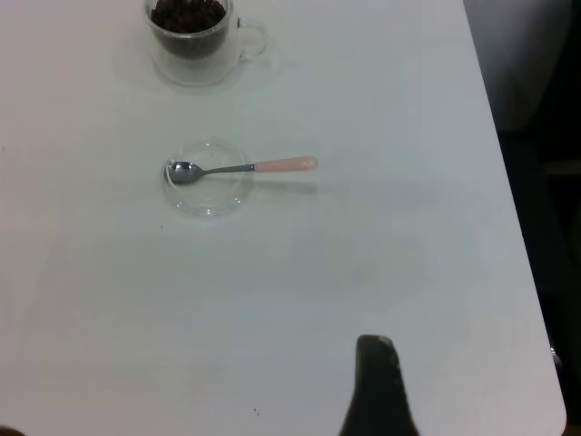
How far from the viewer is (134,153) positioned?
1.774 feet

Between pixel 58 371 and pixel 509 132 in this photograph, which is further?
pixel 509 132

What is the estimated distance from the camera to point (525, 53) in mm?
876

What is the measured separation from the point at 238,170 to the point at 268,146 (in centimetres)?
4.1

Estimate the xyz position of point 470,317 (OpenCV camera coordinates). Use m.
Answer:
(0.159, 0.081, 0.477)

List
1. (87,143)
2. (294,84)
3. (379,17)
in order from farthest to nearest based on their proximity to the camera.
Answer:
(379,17)
(294,84)
(87,143)

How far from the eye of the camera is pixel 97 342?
453 mm

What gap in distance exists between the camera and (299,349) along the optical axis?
45.8 cm

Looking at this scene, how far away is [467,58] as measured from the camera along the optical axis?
24.35 inches

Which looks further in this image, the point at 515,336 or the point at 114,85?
the point at 114,85

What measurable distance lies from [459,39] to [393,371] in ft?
1.976

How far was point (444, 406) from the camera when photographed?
441mm

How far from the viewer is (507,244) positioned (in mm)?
512

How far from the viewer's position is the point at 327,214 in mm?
519

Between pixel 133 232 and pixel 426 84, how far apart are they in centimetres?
34.4

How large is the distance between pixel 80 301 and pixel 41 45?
30.2 cm

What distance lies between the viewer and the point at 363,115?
57.5 cm

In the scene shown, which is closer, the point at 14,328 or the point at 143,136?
the point at 14,328

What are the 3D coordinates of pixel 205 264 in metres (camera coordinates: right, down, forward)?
(-0.071, 0.037, 0.490)

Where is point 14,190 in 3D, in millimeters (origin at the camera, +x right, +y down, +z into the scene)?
(-250, -31, 516)

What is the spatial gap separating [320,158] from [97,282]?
0.238 meters

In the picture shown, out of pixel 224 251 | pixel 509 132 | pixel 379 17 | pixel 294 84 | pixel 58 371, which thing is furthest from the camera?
pixel 509 132

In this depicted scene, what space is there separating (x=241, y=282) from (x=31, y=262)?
18.3 centimetres
